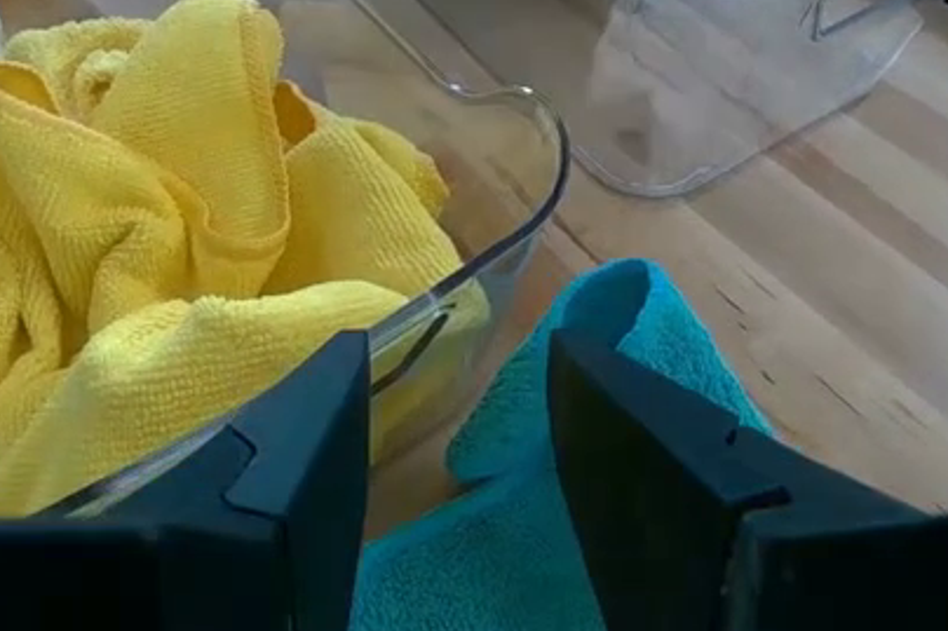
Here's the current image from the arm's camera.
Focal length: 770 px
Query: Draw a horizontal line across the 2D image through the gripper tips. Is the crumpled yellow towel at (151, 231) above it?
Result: yes
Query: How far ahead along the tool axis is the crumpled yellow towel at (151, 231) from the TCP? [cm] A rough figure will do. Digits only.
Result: 11
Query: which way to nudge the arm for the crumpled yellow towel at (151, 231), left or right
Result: left
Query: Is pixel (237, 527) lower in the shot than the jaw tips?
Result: yes
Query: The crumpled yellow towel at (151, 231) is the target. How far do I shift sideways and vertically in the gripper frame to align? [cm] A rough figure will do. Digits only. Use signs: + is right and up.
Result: (-8, -2)
